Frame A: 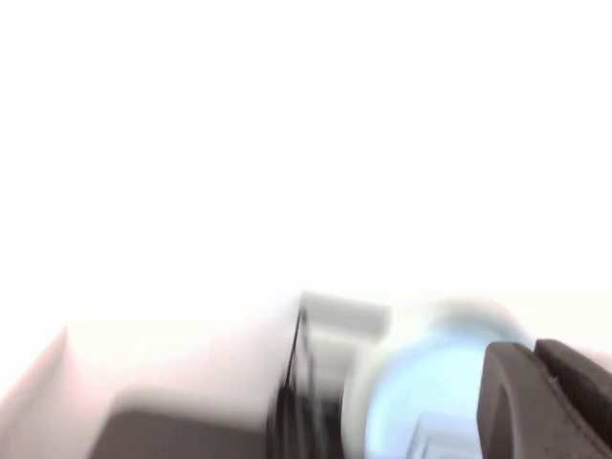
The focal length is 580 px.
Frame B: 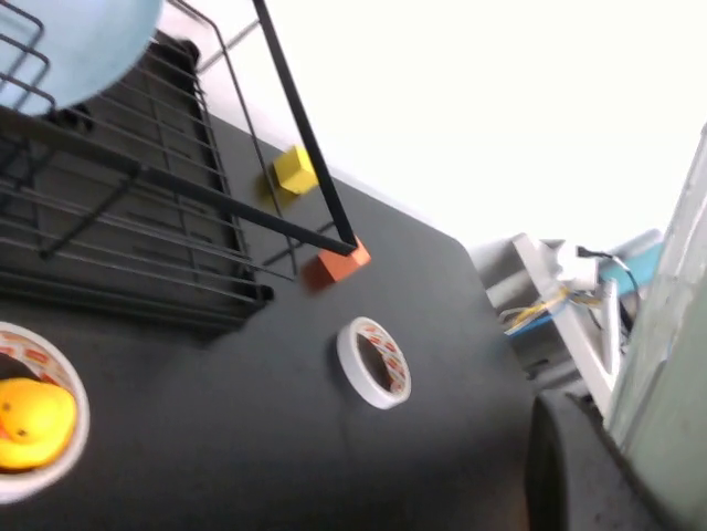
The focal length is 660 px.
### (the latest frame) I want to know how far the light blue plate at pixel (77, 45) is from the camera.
Maybe 409 mm.

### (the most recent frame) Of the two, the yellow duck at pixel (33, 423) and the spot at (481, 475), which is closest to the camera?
Should be the yellow duck at pixel (33, 423).

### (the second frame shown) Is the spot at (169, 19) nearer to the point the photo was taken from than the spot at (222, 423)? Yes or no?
No

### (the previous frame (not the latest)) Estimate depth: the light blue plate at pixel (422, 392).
Somewhere near 528 mm.

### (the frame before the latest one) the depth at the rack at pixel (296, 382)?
Looks like 716 mm.

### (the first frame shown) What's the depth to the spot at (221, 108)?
It's roughly 600 mm from the lens.

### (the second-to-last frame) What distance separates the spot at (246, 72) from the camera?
Depth: 588 mm.

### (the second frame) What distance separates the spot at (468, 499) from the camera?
It's about 746 mm away.

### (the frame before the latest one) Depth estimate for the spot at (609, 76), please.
The spot at (609, 76) sits about 607 mm away.

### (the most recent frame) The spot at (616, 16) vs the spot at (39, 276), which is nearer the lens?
The closer one is the spot at (39, 276).

